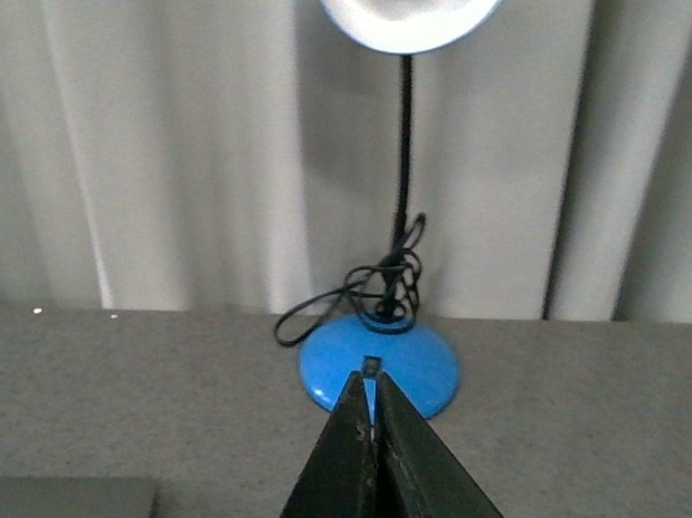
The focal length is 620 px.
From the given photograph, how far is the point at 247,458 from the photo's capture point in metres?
0.455

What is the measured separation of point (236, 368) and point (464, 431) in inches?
7.77

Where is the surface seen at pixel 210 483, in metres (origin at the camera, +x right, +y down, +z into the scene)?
(-0.097, 0.159, 0.434)

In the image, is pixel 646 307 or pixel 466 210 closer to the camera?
pixel 466 210

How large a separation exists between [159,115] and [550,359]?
40.3cm

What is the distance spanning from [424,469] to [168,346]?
1.682ft

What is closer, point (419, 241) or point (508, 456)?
point (508, 456)

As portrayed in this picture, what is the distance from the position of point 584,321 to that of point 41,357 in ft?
1.674

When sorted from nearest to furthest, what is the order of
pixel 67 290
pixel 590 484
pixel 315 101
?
pixel 590 484 < pixel 315 101 < pixel 67 290

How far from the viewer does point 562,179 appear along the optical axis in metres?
0.533

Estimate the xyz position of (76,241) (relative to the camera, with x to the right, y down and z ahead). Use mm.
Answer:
(-266, -18, 592)

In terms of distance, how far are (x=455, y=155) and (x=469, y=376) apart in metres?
0.189

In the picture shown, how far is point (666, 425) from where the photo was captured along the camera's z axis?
1.656 feet

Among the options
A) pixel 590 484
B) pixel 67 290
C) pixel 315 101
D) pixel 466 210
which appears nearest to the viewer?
pixel 590 484

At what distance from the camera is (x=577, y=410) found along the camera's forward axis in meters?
0.514

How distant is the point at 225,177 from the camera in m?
0.569

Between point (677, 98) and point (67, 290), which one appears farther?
point (67, 290)

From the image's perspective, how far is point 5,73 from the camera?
0.507m

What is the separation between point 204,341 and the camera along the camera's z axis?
1.855 ft

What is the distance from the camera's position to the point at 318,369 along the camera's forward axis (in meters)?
0.517

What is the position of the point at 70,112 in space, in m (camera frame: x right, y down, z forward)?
(-0.225, -0.120, 0.487)

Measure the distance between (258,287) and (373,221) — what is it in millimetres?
137

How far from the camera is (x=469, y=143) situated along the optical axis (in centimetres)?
51.7
